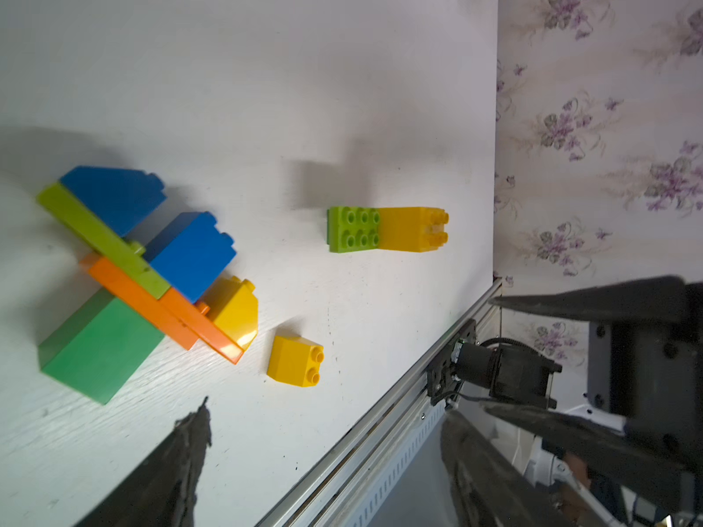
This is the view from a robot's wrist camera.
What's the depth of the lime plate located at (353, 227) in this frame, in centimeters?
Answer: The lime plate located at (353, 227) sits about 22.1 cm away.
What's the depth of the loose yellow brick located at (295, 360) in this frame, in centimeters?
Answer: The loose yellow brick located at (295, 360) sits about 23.8 cm away.
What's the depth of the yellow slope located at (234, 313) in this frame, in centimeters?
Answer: The yellow slope located at (234, 313) sits about 17.9 cm away.
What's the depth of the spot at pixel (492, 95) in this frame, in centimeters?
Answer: The spot at pixel (492, 95) sits about 61.7 cm away.
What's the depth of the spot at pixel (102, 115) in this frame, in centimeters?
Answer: The spot at pixel (102, 115) sits about 14.3 cm away.
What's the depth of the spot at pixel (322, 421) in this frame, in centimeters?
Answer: The spot at pixel (322, 421) sits about 30.2 cm away.
